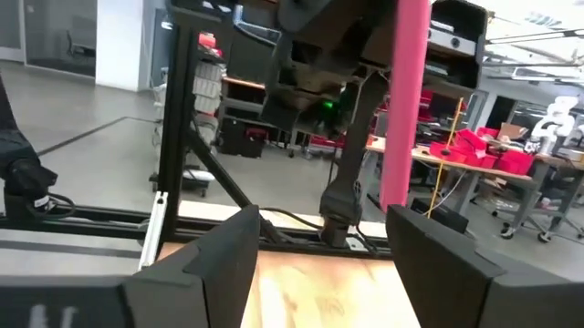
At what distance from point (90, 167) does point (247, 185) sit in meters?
1.340

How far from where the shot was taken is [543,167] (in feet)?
9.187

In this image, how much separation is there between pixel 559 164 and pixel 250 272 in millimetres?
3670

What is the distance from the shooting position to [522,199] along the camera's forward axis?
9.952 ft

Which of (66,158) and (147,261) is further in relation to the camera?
(66,158)

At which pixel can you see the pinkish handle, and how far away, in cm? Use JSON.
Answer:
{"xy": [401, 173], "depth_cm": 11.6}

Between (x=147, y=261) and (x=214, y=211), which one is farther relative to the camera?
(x=214, y=211)

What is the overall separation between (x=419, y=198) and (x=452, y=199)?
14.91 inches

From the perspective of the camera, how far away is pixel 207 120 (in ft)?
8.634

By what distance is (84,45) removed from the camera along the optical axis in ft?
15.127

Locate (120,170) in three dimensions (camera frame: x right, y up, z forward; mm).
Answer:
(-1480, -49, 2502)

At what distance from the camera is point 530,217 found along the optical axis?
3.248 metres

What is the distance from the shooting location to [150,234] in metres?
0.485

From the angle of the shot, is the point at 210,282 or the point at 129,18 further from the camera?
the point at 129,18

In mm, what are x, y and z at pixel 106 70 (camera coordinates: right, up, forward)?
(-2978, 1503, 4626)

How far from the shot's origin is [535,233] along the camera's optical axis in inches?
128.82

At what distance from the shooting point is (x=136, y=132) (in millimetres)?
3567

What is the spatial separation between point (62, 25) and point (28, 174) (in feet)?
18.068
